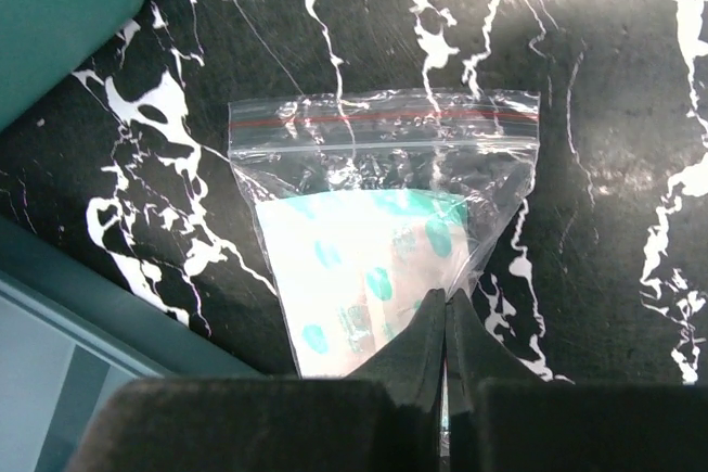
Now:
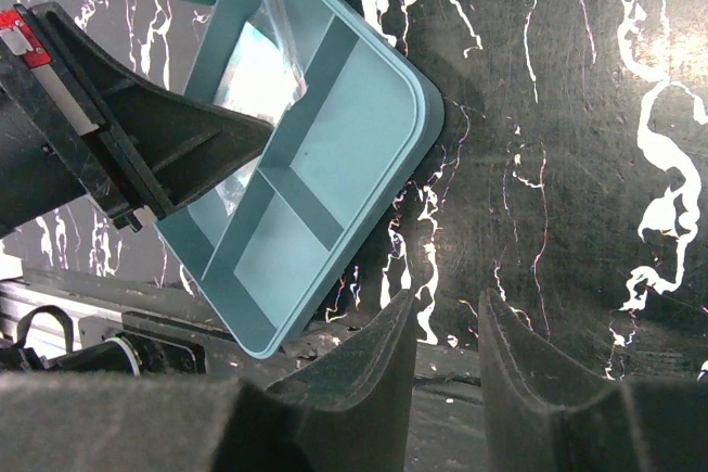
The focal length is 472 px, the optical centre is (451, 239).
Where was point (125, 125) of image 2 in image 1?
out of view
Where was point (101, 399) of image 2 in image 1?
on the gripper
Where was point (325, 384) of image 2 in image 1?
on the gripper
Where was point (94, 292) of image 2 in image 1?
out of view
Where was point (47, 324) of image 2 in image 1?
out of view
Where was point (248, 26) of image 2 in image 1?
out of view
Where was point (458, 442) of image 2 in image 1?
out of view
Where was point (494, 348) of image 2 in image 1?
on the gripper
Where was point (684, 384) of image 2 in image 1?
on the gripper
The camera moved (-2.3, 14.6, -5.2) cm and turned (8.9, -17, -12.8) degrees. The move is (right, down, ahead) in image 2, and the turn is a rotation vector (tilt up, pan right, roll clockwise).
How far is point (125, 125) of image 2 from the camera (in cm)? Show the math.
In image 1: out of view, so can't triangulate
Estimated depth ≈ 22.0 cm
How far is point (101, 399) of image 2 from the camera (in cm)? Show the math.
In image 1: it moves with the camera, so can't triangulate
Estimated depth ≈ 3.2 cm
